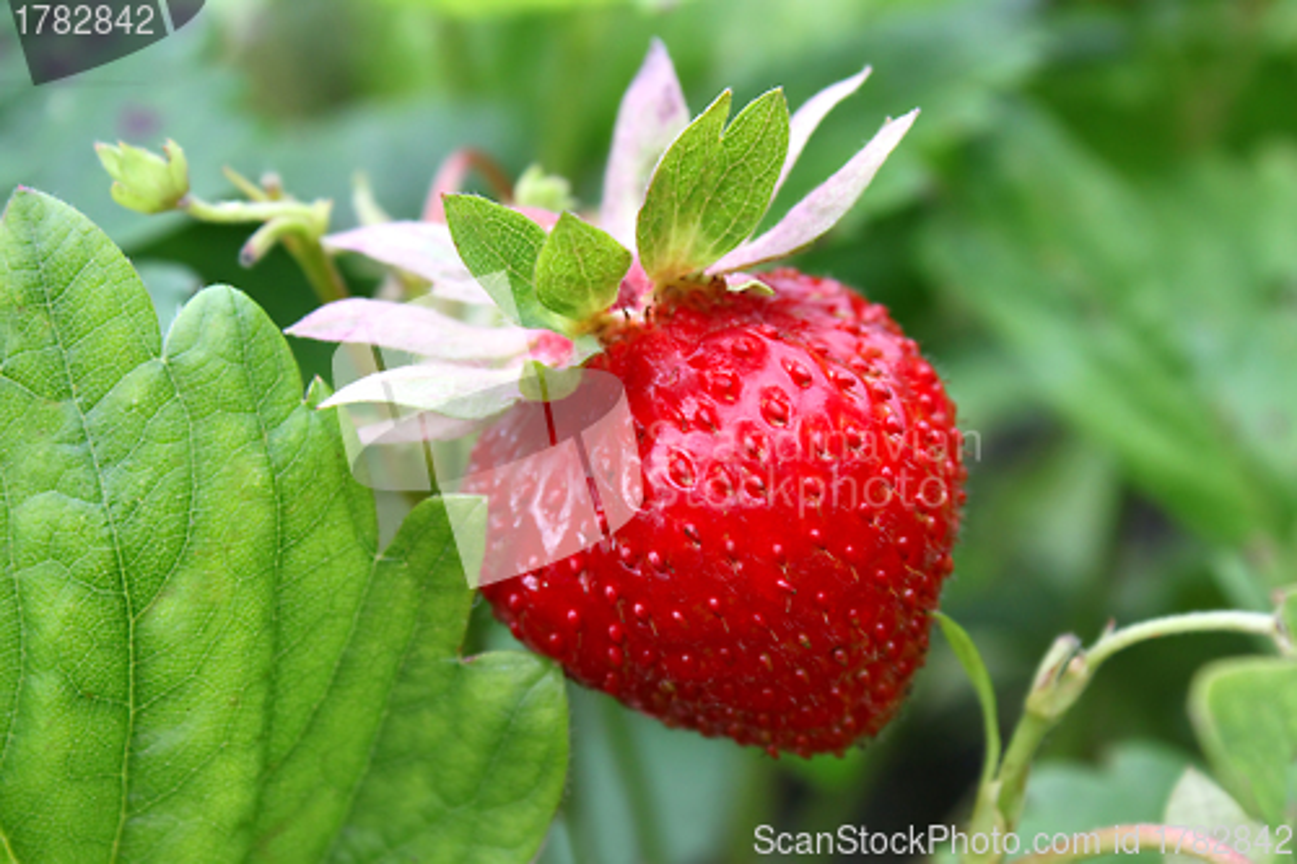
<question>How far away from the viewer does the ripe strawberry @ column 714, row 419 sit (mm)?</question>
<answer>Around 108 millimeters.</answer>
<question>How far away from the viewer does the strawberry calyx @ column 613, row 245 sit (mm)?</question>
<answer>Around 104 millimeters.</answer>
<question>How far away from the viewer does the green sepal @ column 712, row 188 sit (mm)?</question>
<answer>Around 105 millimeters.</answer>
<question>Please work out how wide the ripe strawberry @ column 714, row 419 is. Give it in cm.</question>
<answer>I'd estimate 2.9 centimeters.</answer>
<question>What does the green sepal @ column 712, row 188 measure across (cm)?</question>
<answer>Approximately 0.7 centimeters.</answer>
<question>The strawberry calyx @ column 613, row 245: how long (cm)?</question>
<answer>Looks like 4.0 centimeters.</answer>
